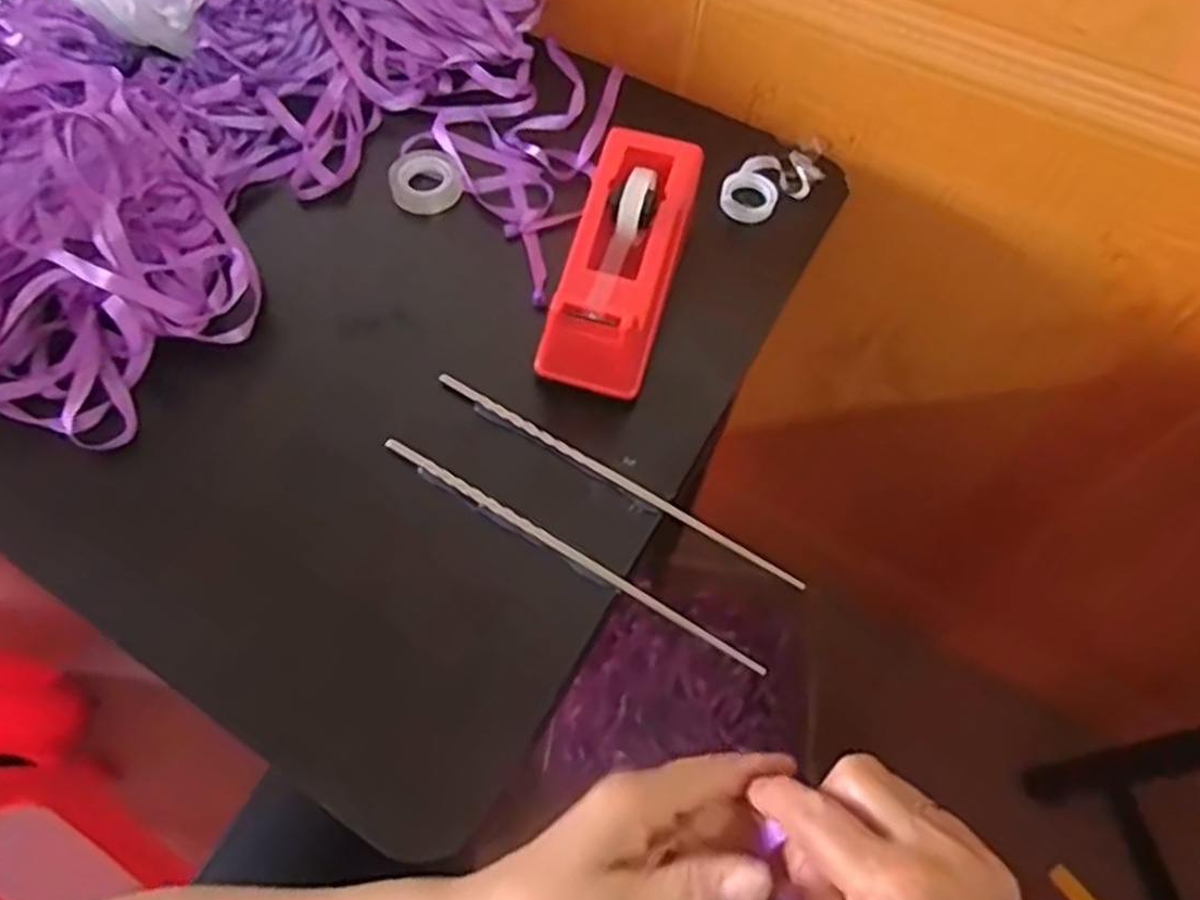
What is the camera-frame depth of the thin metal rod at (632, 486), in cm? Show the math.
Edges: (438, 379), (805, 586)
Physical size across the line of sight ~ 22.8 cm
Size in pixels = sqrt((805 - 438)**2 + (586 - 379)**2) = 421 px
Focal length ~ 820 px
Distance = focal length * physical size / size in pixels = 820 * 22.8 / 421 = 44.4 cm
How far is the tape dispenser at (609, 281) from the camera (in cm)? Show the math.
Edges: (656, 134), (579, 389)
Physical size across the line of sight ~ 15.5 cm
Size in pixels = sqrt((656 - 579)**2 + (389 - 134)**2) = 266 px
Distance = focal length * physical size / size in pixels = 820 * 15.5 / 266 = 47.8 cm
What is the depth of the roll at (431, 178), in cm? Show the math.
Edges: (388, 182), (464, 182)
Physical size across the line of sight ~ 5.1 cm
Size in pixels = 464 - 388 = 76 px
Distance = focal length * physical size / size in pixels = 820 * 5.1 / 76 = 55.0 cm
